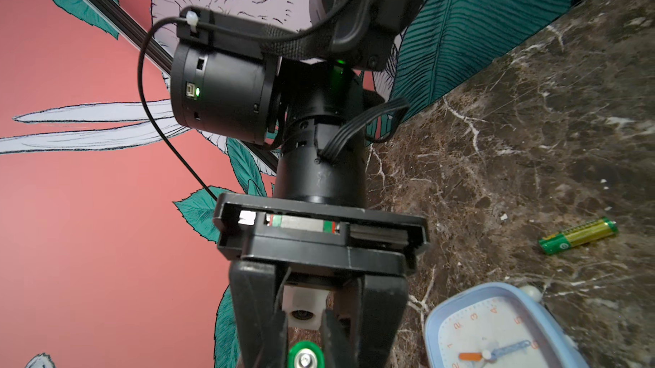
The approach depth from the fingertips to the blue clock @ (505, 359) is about 0.039 m.
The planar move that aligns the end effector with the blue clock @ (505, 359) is 0.143 m right and 0.092 m down.
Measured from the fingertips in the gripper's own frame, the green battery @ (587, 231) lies 0.235 m right, 0.034 m down and 0.101 m forward.
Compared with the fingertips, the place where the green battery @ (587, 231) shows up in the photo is higher.
